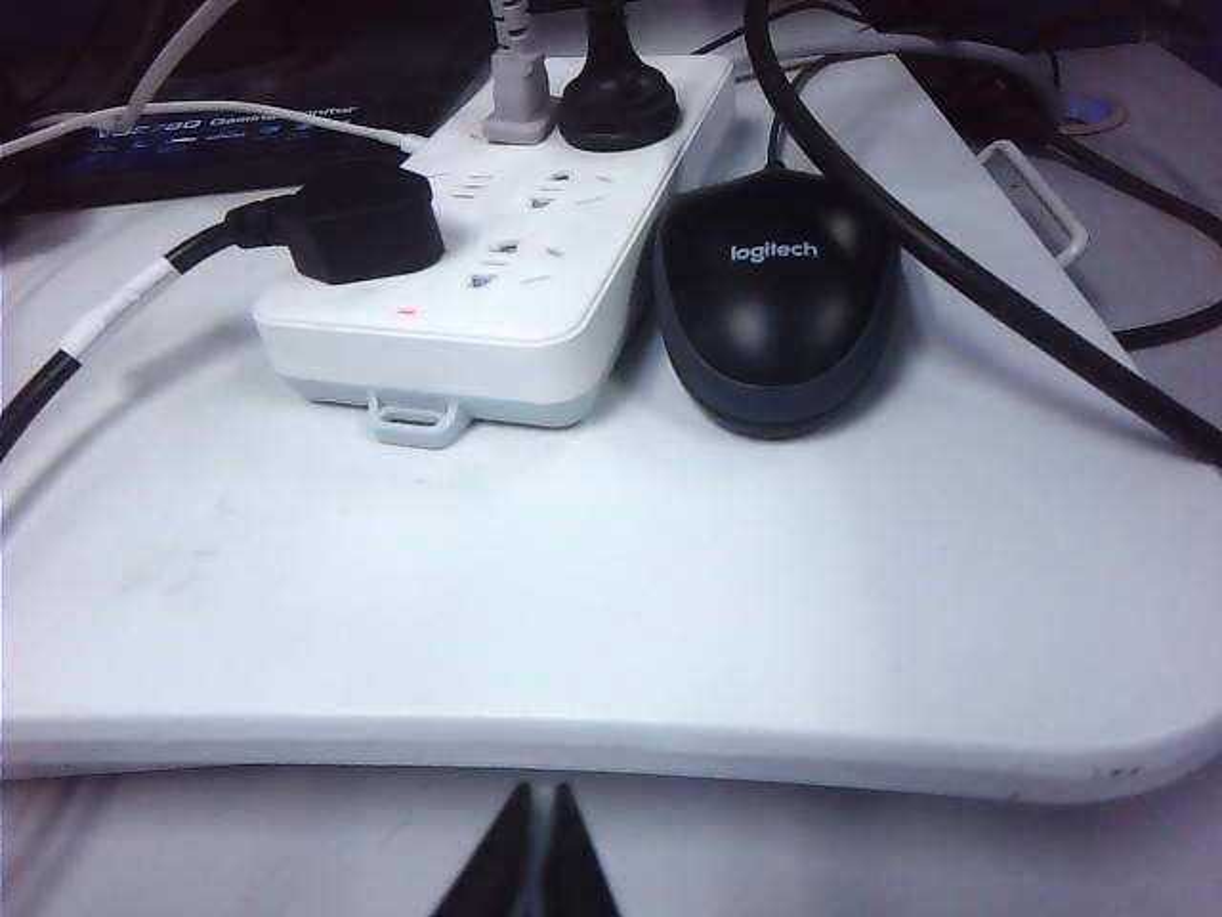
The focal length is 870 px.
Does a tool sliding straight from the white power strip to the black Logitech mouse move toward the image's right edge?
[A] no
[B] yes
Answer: [B] yes
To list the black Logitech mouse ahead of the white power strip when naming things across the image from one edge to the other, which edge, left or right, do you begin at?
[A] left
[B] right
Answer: [B] right
